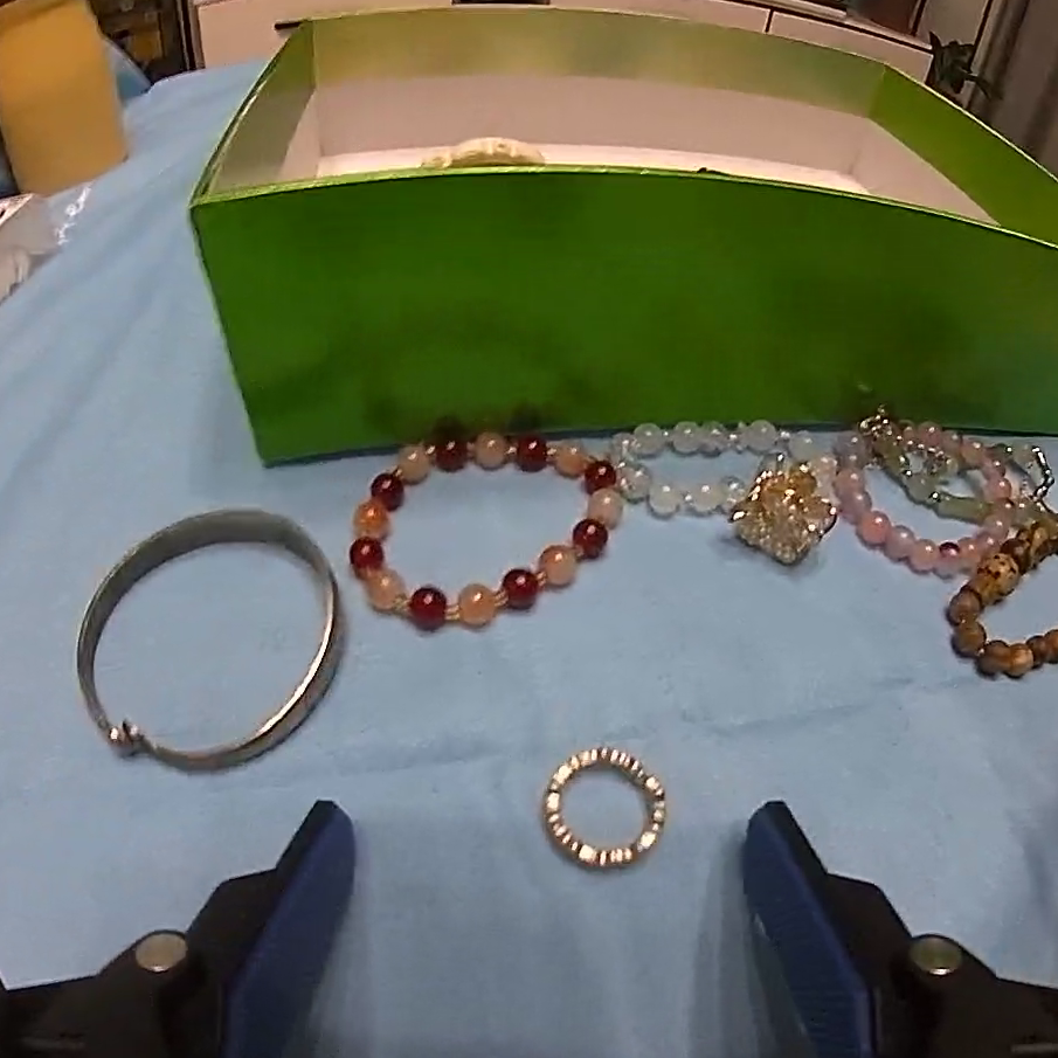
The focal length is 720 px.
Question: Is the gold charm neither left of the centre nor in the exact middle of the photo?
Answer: yes

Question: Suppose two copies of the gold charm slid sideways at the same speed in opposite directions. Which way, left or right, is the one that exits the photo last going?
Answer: left

